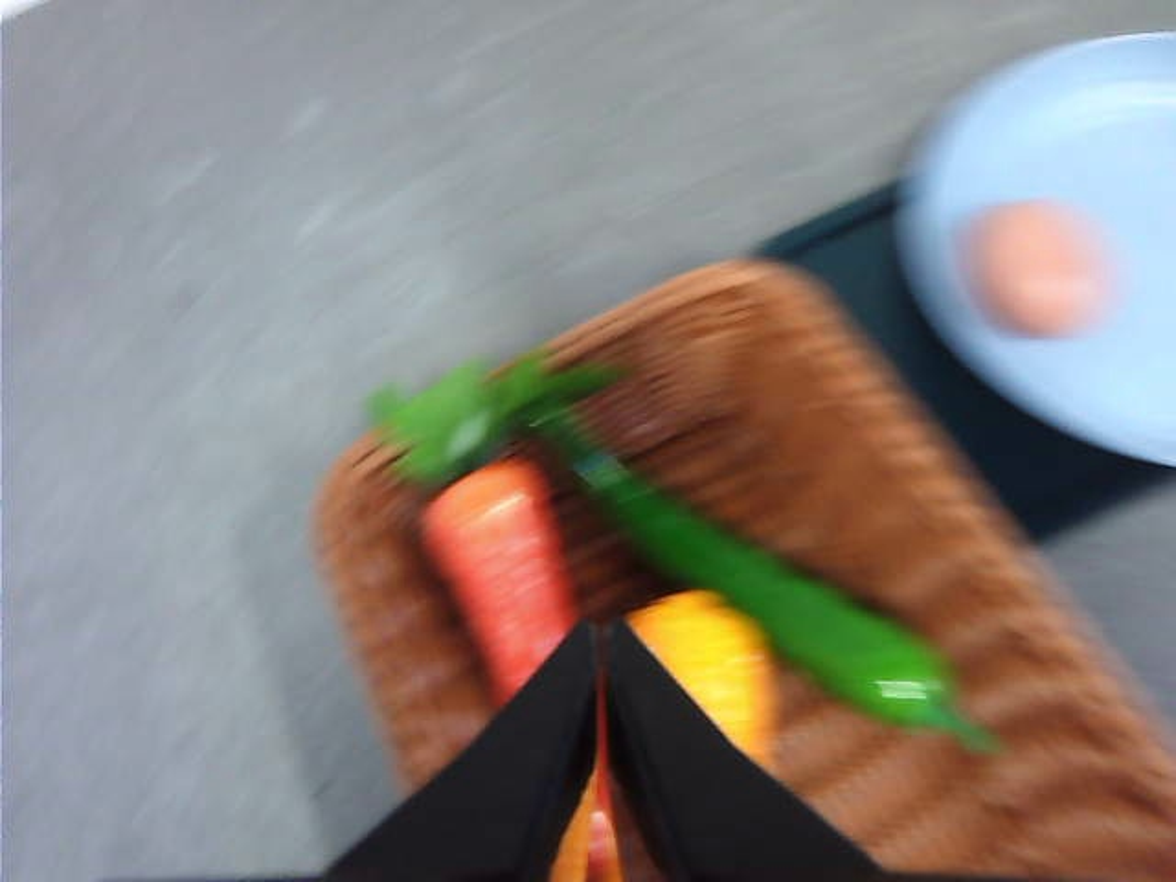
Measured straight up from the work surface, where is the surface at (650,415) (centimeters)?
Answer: About 2.6 centimeters.
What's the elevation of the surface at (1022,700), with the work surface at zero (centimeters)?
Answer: About 4.5 centimeters.
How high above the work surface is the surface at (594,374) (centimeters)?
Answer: About 6.0 centimeters.
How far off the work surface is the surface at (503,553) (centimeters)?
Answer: About 6.6 centimeters.
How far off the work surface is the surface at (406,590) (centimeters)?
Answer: About 5.1 centimeters.
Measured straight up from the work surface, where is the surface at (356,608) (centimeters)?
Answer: About 6.8 centimeters.
